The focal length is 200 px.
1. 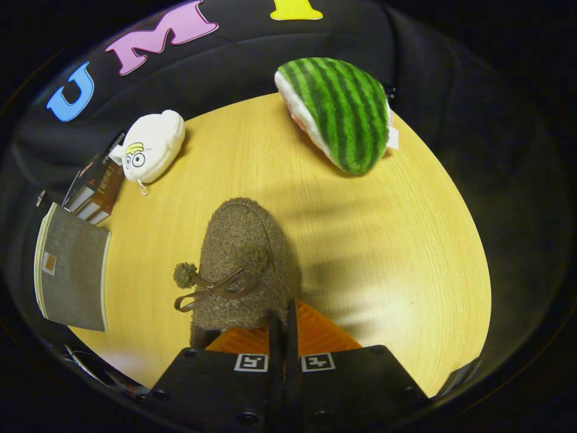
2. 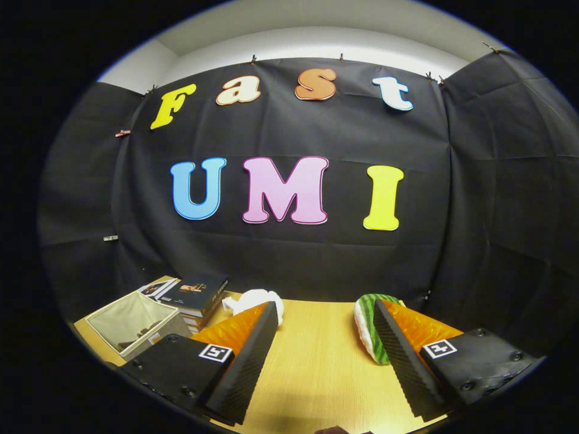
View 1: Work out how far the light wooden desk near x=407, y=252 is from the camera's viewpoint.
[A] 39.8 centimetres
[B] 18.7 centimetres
B

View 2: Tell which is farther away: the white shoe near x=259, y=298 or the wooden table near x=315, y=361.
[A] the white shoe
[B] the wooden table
A

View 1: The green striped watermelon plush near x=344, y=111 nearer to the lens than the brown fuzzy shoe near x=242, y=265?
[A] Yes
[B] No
B

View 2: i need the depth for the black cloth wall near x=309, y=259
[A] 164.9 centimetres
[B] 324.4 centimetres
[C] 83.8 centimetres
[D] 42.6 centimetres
C

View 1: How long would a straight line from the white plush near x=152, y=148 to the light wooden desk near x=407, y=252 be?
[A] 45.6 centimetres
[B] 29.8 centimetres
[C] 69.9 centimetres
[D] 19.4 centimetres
A

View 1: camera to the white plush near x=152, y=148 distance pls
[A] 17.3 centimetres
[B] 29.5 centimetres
B

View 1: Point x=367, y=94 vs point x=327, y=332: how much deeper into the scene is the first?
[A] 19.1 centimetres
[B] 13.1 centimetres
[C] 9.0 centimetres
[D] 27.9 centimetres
C

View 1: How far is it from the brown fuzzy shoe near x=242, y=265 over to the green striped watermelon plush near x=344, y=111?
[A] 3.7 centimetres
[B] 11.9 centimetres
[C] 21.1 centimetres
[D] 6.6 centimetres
C

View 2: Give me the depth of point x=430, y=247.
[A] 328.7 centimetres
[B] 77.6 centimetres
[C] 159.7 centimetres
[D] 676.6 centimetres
B

